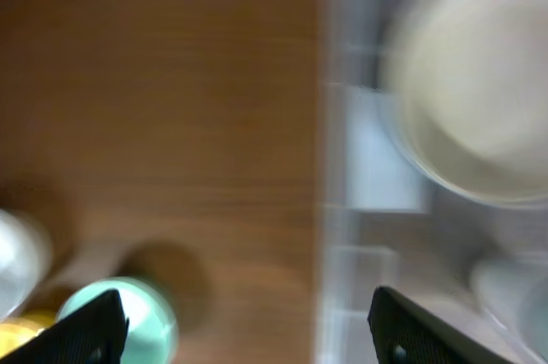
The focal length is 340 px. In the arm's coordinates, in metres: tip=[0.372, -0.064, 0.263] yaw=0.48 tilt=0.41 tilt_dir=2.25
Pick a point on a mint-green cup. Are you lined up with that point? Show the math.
Mint-green cup: pixel (150, 347)
Going straight down, the gripper lands at: (271, 203)
Gap right in the image ≈ -0.138 m
Gap up in the image ≈ -0.169 m
Image right, in the arm's axes = (cos(yaw), sin(yaw)) = (cos(0.48), sin(0.48)) = (0.887, 0.462)
Image up, in the arm's axes = (-sin(yaw), cos(yaw)) = (-0.462, 0.887)
Move = gap right × image right + gap up × image up = -0.138 × (0.887, 0.462) + (-0.169) × (-0.462, 0.887) = (-0.044, -0.214) m
Target = tip + move = (0.372, -0.064) + (-0.044, -0.214) = (0.328, -0.278) m
Length of the move = √((-0.044)² + (-0.214)²) = 0.218 m
Lined up (within 0.02 m)? 0.218 ≥ 0.02, so no
